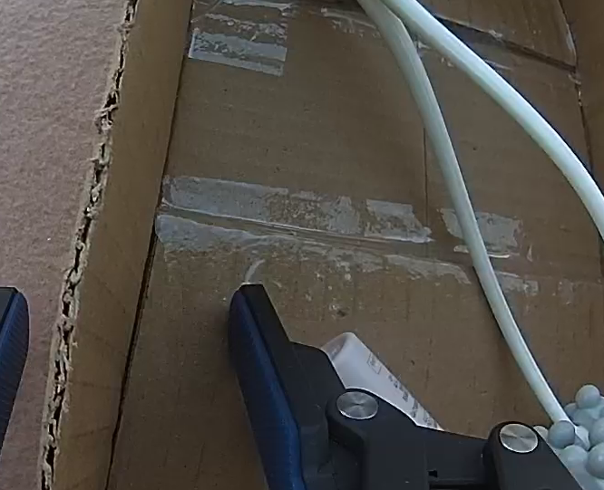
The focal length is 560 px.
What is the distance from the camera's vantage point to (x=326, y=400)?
91mm

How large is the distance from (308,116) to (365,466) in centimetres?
10.6

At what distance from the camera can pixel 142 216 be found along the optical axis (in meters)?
0.115

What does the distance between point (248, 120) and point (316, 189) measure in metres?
0.027

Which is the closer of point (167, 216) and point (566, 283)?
point (167, 216)

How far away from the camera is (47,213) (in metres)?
0.131

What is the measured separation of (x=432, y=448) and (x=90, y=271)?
61 mm

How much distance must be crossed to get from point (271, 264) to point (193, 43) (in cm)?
6.8

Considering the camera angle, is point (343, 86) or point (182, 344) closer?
point (182, 344)

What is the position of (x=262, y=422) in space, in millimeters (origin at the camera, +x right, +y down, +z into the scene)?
(-6, 32, 98)

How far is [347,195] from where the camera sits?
15.4 centimetres

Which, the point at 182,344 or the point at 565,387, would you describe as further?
the point at 565,387

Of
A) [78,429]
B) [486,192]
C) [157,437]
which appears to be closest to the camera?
[78,429]

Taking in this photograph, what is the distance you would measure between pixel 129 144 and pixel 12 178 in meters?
0.060

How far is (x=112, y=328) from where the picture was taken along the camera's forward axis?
9.7 cm

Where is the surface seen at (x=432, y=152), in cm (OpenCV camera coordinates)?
(4.1, -2.6, 16.7)

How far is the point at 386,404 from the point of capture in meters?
0.088

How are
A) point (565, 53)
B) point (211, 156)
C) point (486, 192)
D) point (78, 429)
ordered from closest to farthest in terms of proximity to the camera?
point (78, 429) → point (211, 156) → point (486, 192) → point (565, 53)

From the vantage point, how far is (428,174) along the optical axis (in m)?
0.164

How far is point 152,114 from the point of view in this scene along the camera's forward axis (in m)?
0.110

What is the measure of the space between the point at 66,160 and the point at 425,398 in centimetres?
11.5

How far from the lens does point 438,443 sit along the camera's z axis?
0.087m

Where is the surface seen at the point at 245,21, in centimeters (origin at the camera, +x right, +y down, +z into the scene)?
(-1.5, -6.7, 16.0)
